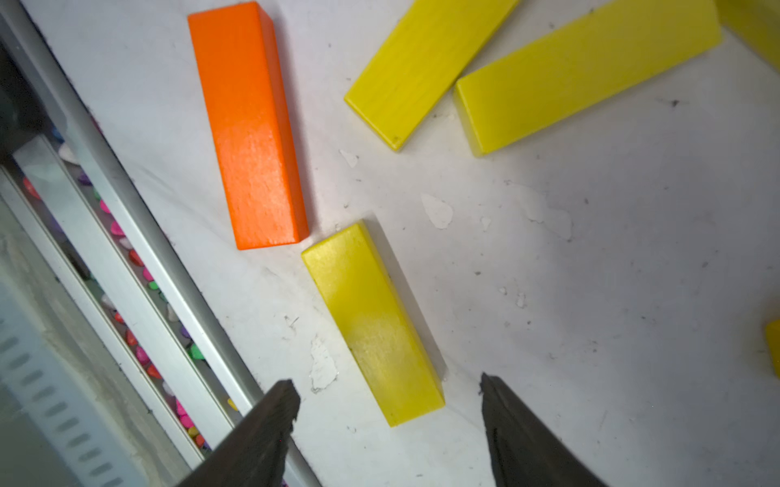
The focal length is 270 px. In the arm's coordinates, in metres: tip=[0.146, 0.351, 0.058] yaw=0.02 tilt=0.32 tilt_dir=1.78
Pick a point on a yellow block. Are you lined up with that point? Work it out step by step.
Yellow block: at (371, 320)
Going straight down, the gripper lands at: (391, 347)
Offset right in the picture: about -0.010 m
Offset up in the picture: about 0.011 m
Picture right, in the arm's axes = (cos(yaw), sin(yaw)) = (cos(0.02), sin(0.02)) = (1.000, 0.020)
Picture up, in the arm's axes = (-sin(yaw), cos(yaw)) = (-0.020, 1.000)
Move = offset right * picture right + offset up * picture up = -0.010 * (1.000, 0.020) + 0.011 * (-0.020, 1.000) = (-0.010, 0.011) m
New position = tip + move = (0.146, 0.351) + (-0.010, 0.011) = (0.136, 0.362) m
Length of the move = sqrt((-0.010)^2 + 0.011^2) = 0.015 m
Lined up (within 0.02 m)? 0.015 < 0.02, so yes
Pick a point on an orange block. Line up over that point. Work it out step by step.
Orange block: at (249, 126)
Going straight down, the gripper lands at: (391, 347)
Offset right in the picture: about -0.060 m
Offset up in the picture: about 0.090 m
Picture right, in the arm's axes = (cos(yaw), sin(yaw)) = (cos(0.02), sin(0.02)) = (1.000, 0.020)
Picture up, in the arm's axes = (-sin(yaw), cos(yaw)) = (-0.020, 1.000)
Move = offset right * picture right + offset up * picture up = -0.060 * (1.000, 0.020) + 0.090 * (-0.020, 1.000) = (-0.062, 0.089) m
New position = tip + move = (0.146, 0.351) + (-0.062, 0.089) = (0.084, 0.440) m
Length of the move = sqrt((-0.062)^2 + 0.089^2) = 0.108 m
Lined up to begin with (within 0.02 m)? 0.108 >= 0.02, so no
